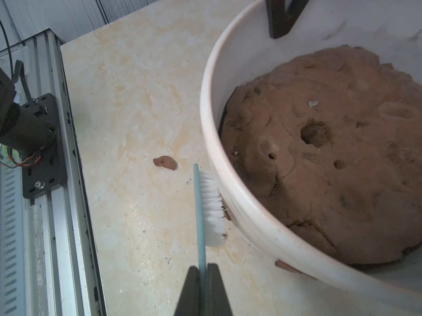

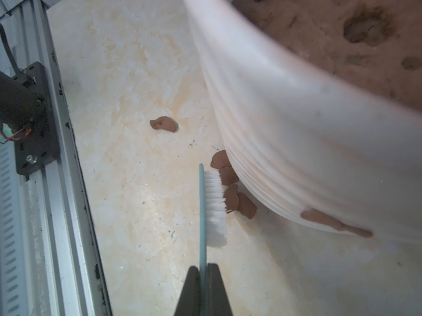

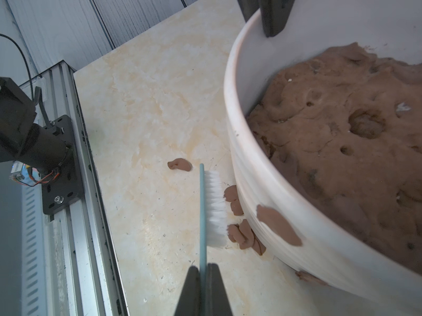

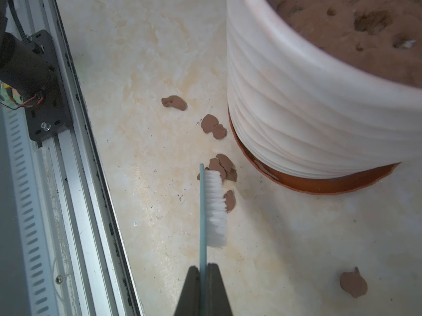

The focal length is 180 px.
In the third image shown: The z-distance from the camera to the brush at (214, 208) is 11.2 cm.
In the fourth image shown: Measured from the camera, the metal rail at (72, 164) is 26.1 cm away.
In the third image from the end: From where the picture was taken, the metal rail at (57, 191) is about 23.9 cm away.
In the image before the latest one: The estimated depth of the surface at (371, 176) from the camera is 11.9 cm.
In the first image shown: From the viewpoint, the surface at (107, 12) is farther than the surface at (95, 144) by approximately 17.7 cm.
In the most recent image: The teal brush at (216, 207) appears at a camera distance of 11.0 cm.
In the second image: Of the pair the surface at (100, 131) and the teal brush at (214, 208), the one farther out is the surface at (100, 131).
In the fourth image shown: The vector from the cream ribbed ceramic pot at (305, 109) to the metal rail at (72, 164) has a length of 31.4 cm.
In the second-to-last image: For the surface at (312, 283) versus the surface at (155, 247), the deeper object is the surface at (155, 247).
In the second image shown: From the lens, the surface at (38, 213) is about 23.4 cm away.
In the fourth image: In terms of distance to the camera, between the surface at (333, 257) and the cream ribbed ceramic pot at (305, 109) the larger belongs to the surface at (333, 257).
